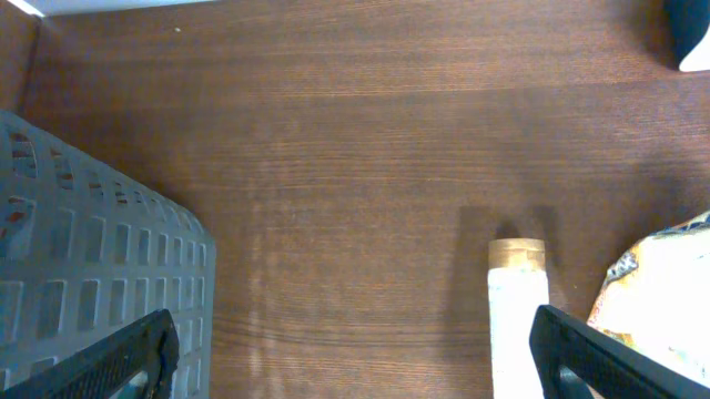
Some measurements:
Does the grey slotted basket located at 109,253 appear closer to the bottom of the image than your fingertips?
no
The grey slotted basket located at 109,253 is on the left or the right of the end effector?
left
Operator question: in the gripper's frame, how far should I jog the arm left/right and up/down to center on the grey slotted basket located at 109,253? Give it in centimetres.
15 to the left, 5 down
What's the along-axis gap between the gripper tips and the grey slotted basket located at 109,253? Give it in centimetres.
11
